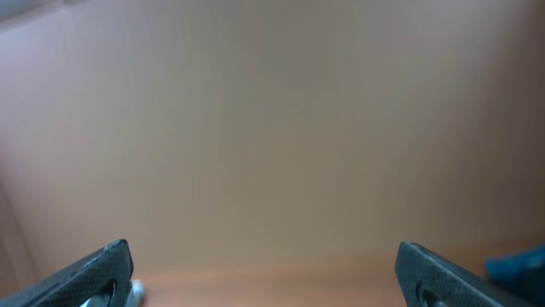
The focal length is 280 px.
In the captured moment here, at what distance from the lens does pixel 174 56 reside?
624mm

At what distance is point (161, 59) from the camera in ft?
2.07

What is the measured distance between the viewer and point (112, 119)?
69.8cm

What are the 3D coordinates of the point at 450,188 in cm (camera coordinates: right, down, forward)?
(39.5, 7.7, 59.8)

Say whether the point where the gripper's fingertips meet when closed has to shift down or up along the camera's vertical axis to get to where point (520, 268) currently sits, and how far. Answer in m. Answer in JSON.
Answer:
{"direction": "down", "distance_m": 0.174}

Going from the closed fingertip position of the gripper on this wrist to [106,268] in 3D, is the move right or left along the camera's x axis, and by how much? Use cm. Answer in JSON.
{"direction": "left", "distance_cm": 4.7}

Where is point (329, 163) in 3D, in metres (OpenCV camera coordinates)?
(0.135, 0.024, 0.631)

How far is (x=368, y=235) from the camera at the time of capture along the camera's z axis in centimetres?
66.1

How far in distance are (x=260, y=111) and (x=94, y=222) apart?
23.87 inches

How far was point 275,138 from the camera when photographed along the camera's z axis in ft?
2.09

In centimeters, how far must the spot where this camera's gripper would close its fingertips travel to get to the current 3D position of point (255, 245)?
66.6

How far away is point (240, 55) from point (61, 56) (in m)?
0.46

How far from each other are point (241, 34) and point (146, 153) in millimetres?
384

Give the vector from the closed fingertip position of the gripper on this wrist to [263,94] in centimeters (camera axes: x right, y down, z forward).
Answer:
(-1.4, -16.4, 51.7)

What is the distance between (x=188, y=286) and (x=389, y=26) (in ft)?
2.56

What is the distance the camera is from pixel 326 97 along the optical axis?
59.0 cm

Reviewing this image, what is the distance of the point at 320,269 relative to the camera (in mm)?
675

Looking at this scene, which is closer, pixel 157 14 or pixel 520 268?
pixel 520 268

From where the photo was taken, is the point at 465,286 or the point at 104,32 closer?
the point at 465,286

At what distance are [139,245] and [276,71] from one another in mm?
628

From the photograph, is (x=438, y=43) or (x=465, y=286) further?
(x=438, y=43)

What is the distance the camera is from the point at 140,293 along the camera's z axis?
0.73 m

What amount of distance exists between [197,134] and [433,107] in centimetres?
52.2

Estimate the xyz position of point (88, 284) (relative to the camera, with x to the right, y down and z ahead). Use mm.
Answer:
(-47, 34, 71)

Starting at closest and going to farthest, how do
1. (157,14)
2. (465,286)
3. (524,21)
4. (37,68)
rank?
1. (465,286)
2. (524,21)
3. (157,14)
4. (37,68)

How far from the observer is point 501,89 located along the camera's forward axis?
0.53m

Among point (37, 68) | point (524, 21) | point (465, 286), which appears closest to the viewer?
point (465, 286)
